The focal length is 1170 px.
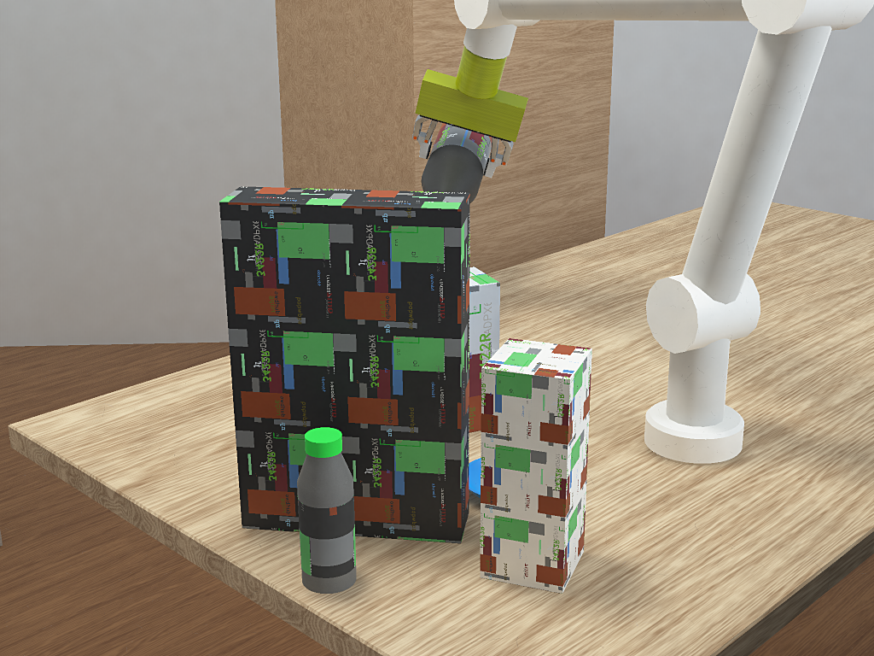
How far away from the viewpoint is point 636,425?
4.222 feet

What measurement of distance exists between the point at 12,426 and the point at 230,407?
237 mm

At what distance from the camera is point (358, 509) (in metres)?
1.053

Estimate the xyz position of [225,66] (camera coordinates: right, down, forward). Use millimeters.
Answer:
(-671, -831, 3729)

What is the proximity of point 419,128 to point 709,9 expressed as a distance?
1.707 ft

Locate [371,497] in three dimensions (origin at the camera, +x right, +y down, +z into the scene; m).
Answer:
(-0.058, 0.151, 1.047)

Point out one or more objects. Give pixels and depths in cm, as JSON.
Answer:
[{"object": "bottle", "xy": [326, 514], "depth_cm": 94.9}]

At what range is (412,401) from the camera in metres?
1.010

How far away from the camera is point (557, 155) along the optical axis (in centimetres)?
245.8

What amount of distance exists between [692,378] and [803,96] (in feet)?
0.994

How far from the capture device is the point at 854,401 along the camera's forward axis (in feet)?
4.422

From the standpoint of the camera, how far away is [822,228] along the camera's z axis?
207.2cm

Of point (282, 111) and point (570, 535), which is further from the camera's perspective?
point (282, 111)

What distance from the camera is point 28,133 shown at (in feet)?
12.385

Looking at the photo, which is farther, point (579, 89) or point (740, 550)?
point (579, 89)

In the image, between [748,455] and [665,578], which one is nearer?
[665,578]

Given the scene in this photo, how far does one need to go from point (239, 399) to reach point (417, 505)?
0.602ft

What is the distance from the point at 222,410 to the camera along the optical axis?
4.375 ft
